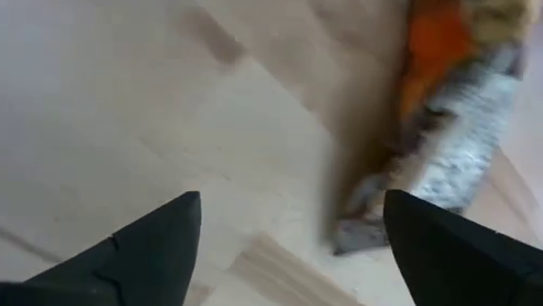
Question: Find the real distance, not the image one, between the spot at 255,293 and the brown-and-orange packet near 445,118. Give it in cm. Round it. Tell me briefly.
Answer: I'd say 9 cm.

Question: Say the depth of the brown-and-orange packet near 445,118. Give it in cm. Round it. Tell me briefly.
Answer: I'd say 12 cm.

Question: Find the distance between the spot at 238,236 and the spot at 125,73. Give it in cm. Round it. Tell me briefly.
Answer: It's about 7 cm.

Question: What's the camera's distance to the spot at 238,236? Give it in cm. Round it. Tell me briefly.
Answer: It's about 13 cm away.

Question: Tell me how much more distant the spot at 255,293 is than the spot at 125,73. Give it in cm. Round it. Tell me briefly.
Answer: 3 cm, approximately.

